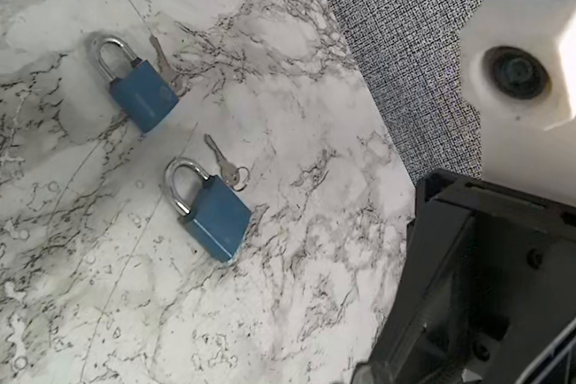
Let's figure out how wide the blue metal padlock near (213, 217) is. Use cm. 4.2cm.
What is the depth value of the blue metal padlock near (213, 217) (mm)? 338mm.
